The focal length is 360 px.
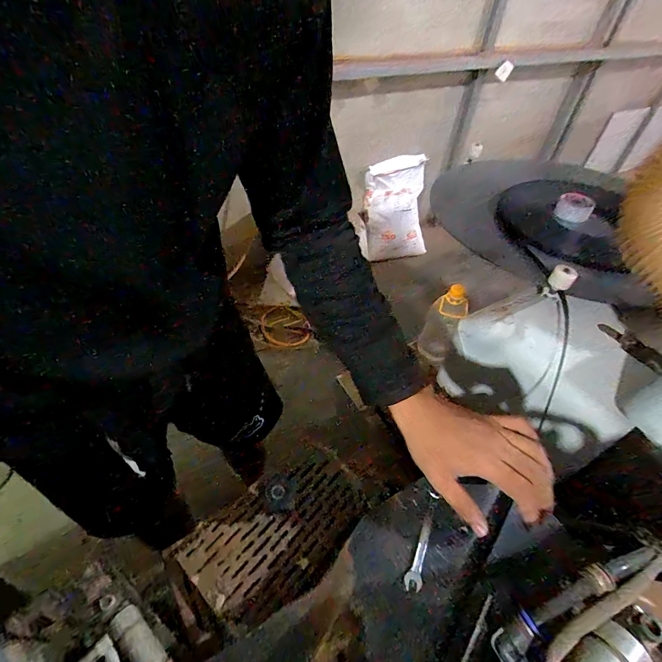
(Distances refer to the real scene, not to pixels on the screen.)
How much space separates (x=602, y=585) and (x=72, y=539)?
1.612 ft

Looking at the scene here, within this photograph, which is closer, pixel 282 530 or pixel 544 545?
pixel 544 545

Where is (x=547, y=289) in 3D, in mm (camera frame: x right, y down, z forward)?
(460, -87, 749)

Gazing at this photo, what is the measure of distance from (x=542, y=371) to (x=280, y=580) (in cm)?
56.4

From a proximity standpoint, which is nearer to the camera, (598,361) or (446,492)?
(446,492)

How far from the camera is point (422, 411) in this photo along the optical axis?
403 millimetres

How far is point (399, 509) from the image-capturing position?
16.67 inches

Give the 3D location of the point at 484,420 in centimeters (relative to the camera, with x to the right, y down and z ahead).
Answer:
(16.7, 9.7, 38.7)

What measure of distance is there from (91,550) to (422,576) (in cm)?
35.8

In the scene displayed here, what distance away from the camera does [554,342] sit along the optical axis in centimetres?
69.5

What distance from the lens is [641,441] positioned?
1.695ft

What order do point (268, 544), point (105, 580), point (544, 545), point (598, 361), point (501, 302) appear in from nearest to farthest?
point (544, 545), point (105, 580), point (268, 544), point (598, 361), point (501, 302)

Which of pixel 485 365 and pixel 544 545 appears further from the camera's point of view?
pixel 485 365

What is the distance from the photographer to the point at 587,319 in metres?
0.772

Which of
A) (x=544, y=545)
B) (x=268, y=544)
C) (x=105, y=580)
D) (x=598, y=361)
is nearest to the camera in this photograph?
(x=544, y=545)

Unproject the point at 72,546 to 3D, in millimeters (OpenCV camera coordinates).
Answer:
(-276, 230, 389)

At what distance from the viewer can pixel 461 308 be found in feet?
2.617

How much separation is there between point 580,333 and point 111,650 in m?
0.929

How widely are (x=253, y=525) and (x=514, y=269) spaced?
77.1 centimetres

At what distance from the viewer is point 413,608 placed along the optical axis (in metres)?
0.364

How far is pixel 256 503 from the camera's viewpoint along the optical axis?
1.582ft

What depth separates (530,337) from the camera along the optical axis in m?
0.707

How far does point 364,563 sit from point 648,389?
63.8 cm
